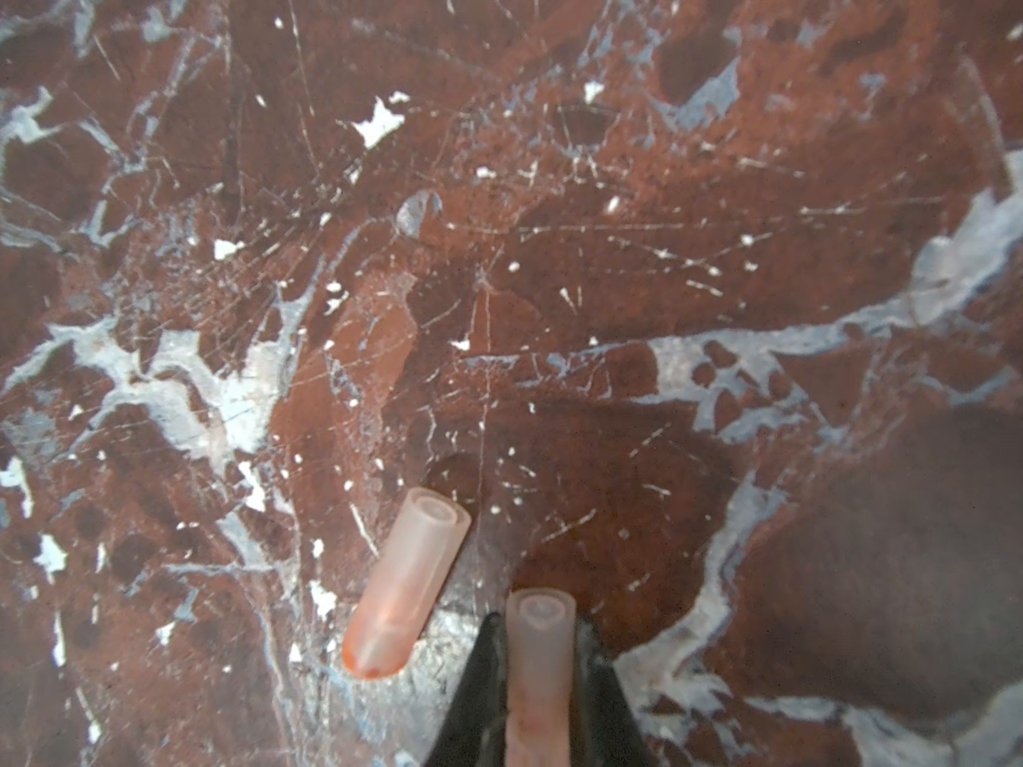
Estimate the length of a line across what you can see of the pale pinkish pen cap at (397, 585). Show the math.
True size: about 1.5 cm
Edges: (371, 573), (435, 602)
Apparent size = sqrt((435 - 371)^2 + (602 - 573)^2) = 70 px
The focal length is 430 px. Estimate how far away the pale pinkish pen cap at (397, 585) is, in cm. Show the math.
Distance from the camera = focal length * true size / apparent size = 430 * 1.5 / 70 = 9.2 cm
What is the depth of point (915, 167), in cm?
8.9
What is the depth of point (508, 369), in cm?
10.1
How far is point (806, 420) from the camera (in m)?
0.09
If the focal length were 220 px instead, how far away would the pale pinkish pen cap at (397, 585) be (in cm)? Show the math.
Distance from the camera = focal length * true size / apparent size = 220 * 1.5 / 70 = 4.7 cm
